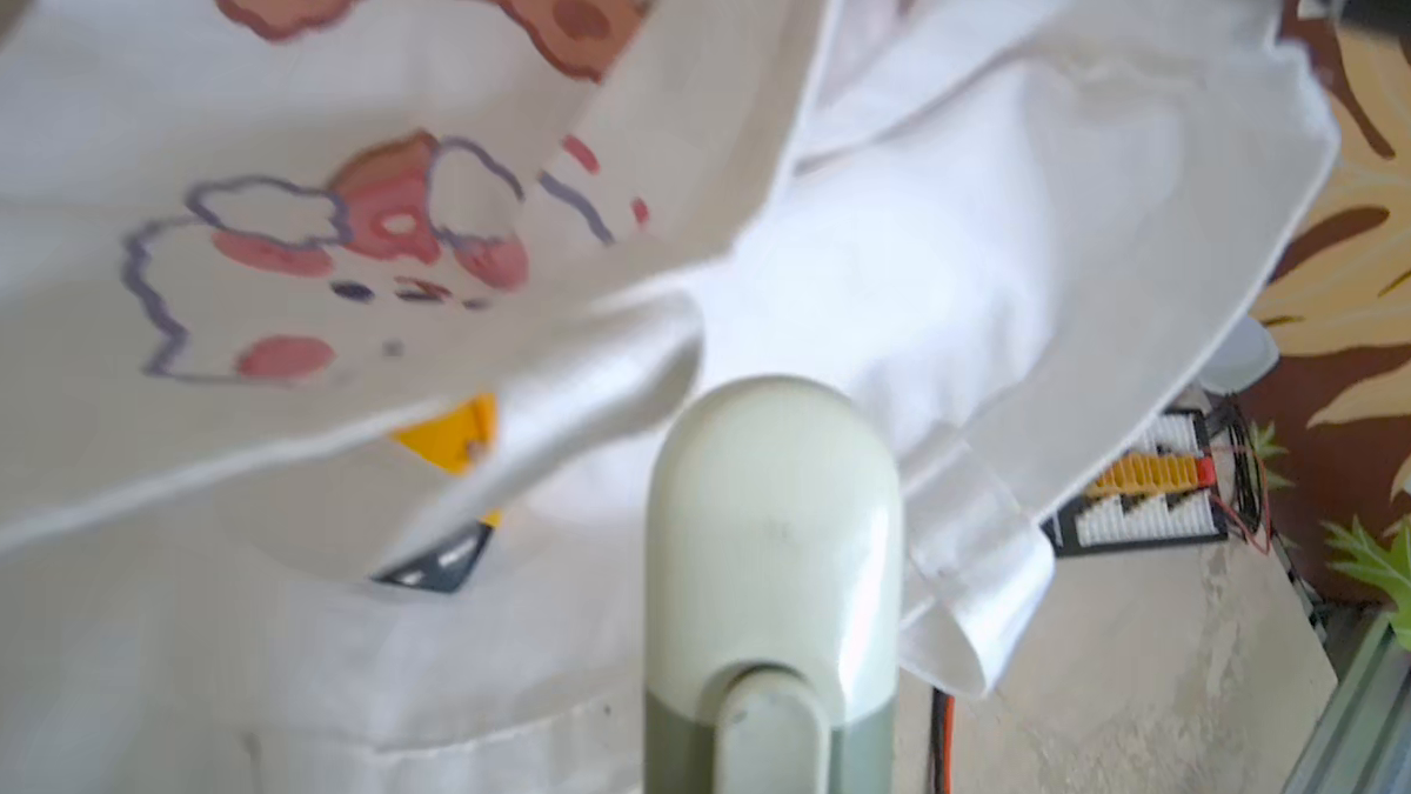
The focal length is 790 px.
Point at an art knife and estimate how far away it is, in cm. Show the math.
Location: (773, 536)
Endpoints: (644, 769), (891, 773)
Span in pixels = √((891 − 644)² + (773 − 769)²) = 247 px
Physical span ≈ 2.6 cm
Distance from the camera = focal length × physical span / span in pixels = 790 × 2.6 / 247 = 8.3 cm
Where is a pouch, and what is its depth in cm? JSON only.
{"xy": [969, 242], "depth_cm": 17.2}
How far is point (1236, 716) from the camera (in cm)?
41.4
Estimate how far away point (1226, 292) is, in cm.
14.9
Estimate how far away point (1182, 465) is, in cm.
40.0
